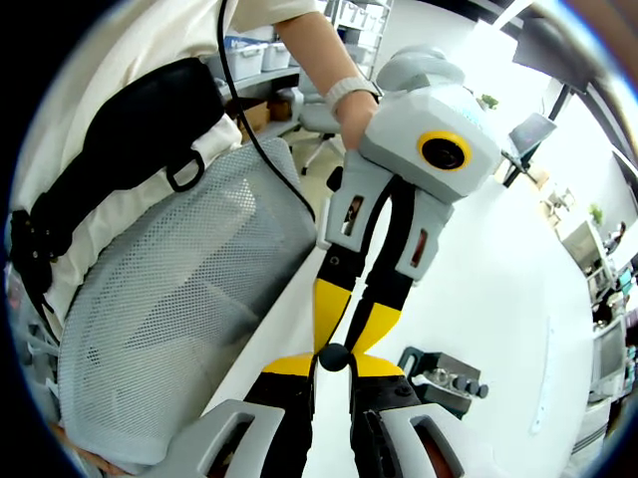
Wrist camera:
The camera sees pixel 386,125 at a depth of 8 centimeters.
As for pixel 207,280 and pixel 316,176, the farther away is pixel 316,176.
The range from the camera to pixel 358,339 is 12 centimeters.
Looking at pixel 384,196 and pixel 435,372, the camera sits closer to pixel 384,196.
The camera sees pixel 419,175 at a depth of 11 centimeters.
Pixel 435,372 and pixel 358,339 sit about 15 centimeters from each other.
